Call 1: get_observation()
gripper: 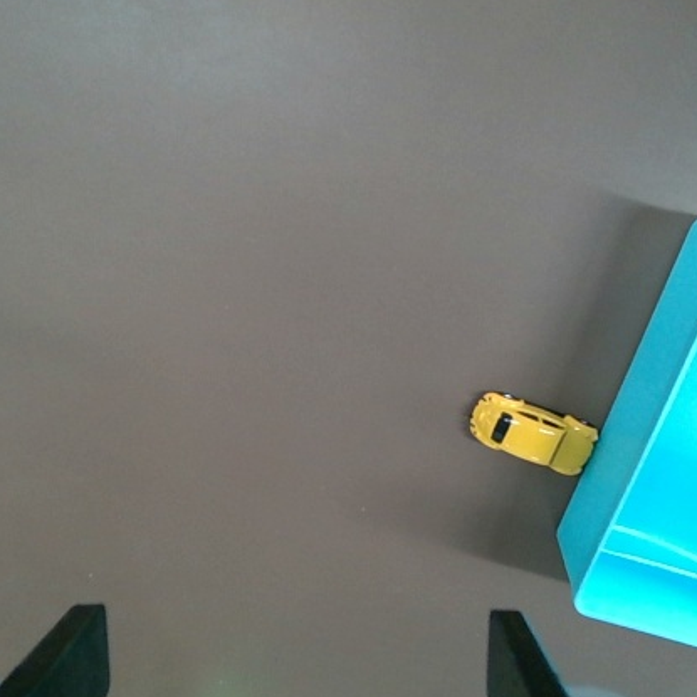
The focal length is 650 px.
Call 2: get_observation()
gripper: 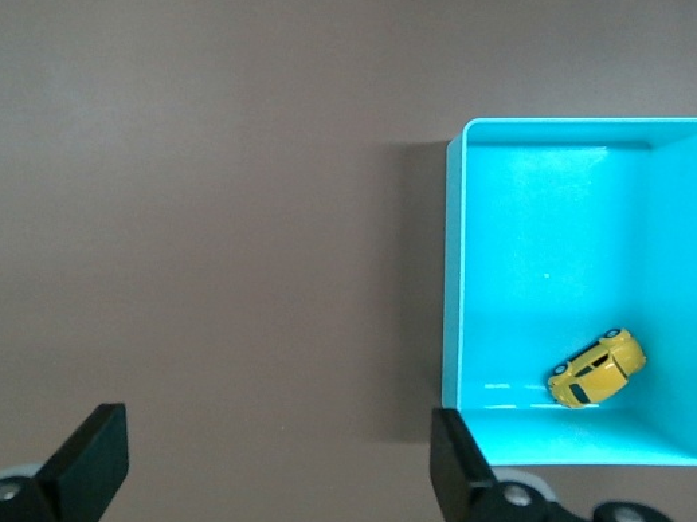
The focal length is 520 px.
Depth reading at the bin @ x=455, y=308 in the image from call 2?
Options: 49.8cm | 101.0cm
49.8cm

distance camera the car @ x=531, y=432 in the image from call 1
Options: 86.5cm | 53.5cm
53.5cm

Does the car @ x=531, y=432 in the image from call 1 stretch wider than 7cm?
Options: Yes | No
No

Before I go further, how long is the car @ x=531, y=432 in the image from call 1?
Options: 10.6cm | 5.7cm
10.6cm

